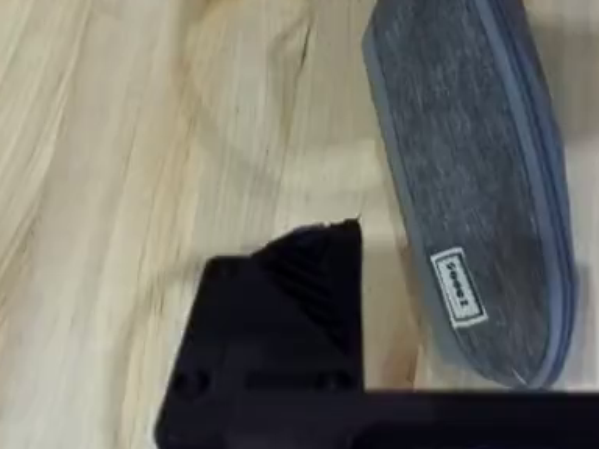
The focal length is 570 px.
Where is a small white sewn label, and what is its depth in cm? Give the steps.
Pixel: (467, 311)
Edge pixels: (446, 251), (471, 325)
Size in the image = sqrt((471 - 446)^2 + (325 - 251)^2) = 78 px
Actual size ≈ 3.7 cm
Distance from the camera = focal length * actual size / size in the image = 570 * 3.7 / 78 = 27.0 cm
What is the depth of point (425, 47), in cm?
28.3
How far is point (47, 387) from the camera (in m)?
0.311
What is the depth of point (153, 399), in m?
0.310
